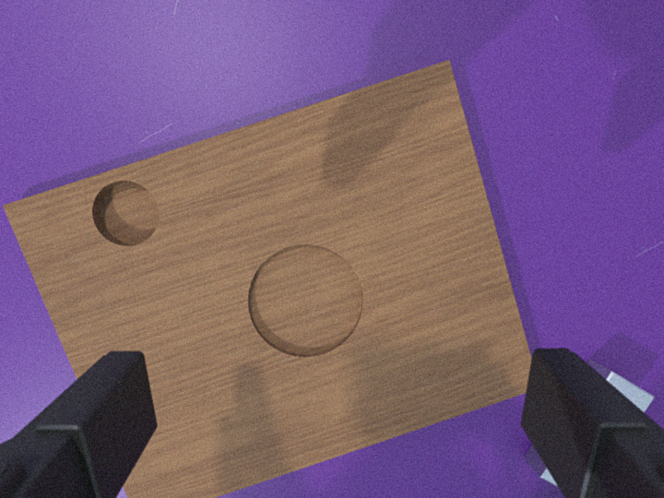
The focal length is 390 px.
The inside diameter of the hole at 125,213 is 2.9 centimeters.
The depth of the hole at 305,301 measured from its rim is 0.4 centimeters.
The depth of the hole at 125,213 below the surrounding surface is 0.8 centimeters.
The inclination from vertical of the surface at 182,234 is 90°.
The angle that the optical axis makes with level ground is 83°.
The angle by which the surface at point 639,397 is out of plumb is 90°.
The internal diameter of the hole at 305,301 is 5.3 centimeters.
